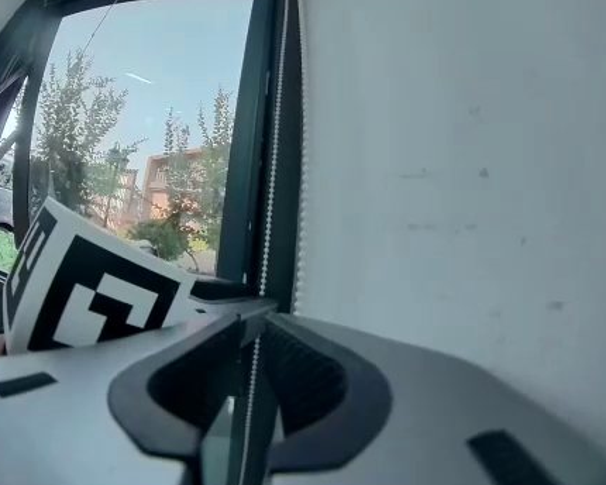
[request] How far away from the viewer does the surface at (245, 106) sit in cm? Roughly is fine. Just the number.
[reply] 24
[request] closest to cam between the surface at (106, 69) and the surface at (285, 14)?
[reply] surface at (285, 14)
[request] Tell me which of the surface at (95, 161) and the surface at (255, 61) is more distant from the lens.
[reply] surface at (95, 161)
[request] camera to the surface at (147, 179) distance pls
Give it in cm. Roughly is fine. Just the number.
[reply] 37
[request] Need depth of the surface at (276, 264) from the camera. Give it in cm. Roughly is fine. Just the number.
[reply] 22
